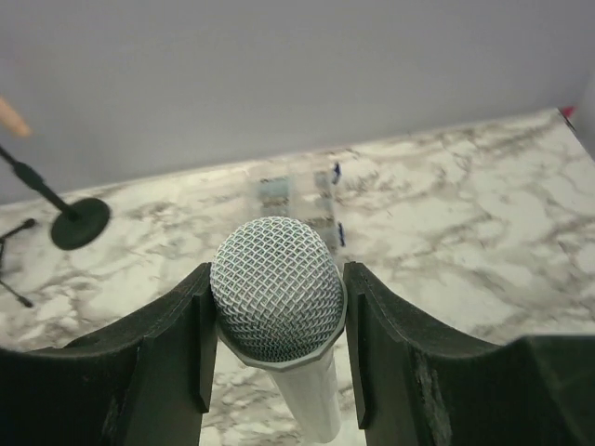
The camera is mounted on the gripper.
The spot at 391,38 and the spot at 222,213: which of them is farther from the lens? Answer in a sentence.
=> The spot at 222,213, it's more distant.
The spot at 546,67 — depth, in cm? Answer in a sentence.
=> It's roughly 55.2cm from the lens.
Work out which of the spot at 90,180 and the spot at 256,199 is closer to the camera. Answer in a sentence.
=> The spot at 256,199 is closer to the camera.
Say which is nearer to the lens: the spot at 278,192 or the spot at 490,255. Answer in a sentence.
=> The spot at 490,255 sits closer.
Q: distance between the spot at 391,38 and the spot at 256,199, in cm? Tell me briefly.
=> About 31.7cm, straight-line.
Estimate the distance that separates the spot at 90,180 and the spot at 490,255. [cm] Tell me briefly.
=> Best guess: 71.3cm.
